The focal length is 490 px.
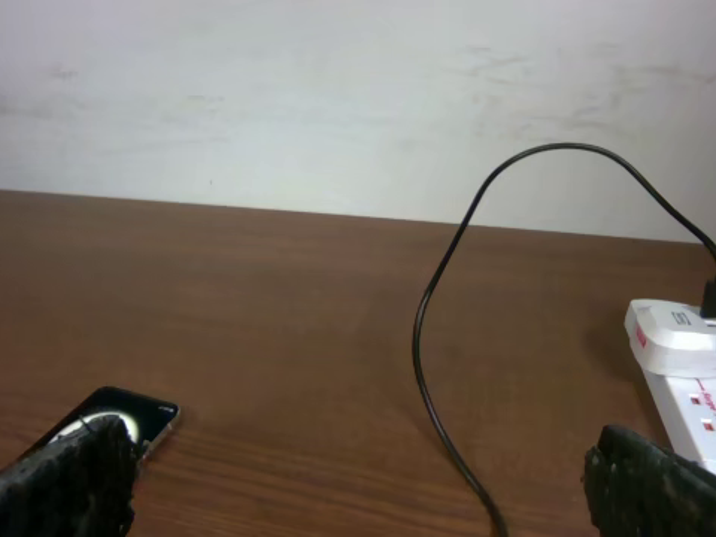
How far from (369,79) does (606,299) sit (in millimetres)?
350

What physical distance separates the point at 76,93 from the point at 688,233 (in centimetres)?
79.5

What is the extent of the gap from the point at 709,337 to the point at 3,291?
609 mm

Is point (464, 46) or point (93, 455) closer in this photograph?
point (93, 455)

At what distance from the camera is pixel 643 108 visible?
51.4 cm

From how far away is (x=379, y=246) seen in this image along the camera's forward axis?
1.843 feet

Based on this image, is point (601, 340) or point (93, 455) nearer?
point (93, 455)

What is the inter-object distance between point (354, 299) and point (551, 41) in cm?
34.2

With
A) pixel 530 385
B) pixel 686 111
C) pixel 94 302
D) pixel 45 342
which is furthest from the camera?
pixel 686 111

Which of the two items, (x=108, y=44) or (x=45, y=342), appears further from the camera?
(x=108, y=44)

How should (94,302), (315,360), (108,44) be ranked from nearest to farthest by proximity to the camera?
(315,360) < (94,302) < (108,44)

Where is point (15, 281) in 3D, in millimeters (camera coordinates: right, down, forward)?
(-353, 13, 502)

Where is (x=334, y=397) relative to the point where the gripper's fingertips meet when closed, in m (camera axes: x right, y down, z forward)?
(-0.018, 0.058, 0.254)

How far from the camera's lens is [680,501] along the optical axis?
6.9 cm

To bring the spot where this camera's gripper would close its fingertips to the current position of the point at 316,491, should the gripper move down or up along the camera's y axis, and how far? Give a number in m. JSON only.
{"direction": "down", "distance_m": 0.095}

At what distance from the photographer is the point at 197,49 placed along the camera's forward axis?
0.586 metres

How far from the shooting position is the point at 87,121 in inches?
26.11

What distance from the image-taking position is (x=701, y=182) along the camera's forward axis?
1.756 ft

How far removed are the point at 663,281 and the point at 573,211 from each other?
0.445 feet

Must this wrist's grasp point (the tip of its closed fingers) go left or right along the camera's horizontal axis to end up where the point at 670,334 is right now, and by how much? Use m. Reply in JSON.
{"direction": "right", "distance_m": 0.208}

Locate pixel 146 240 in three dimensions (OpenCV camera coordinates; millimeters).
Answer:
(-253, -33, 585)

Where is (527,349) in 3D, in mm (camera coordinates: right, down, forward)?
(139, 67, 394)

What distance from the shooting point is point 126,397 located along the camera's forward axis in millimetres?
346

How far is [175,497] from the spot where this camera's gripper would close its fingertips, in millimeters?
235

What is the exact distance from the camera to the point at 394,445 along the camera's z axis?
12.19 inches

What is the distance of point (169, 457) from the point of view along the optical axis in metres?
0.305

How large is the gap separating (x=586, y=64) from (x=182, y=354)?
0.493 metres
